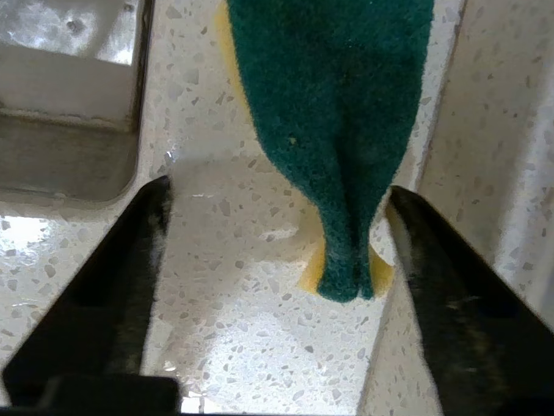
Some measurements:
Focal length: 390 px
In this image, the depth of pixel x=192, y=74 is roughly 12.3cm.
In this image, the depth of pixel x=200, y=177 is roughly 13.2cm.
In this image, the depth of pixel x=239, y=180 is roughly 13.5cm.
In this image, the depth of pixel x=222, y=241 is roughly 13.9cm.
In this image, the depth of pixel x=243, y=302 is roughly 14.7cm.
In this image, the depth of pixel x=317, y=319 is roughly 15.3cm.
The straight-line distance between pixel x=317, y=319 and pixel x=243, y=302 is 3.0cm.
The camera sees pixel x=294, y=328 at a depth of 15.3cm.
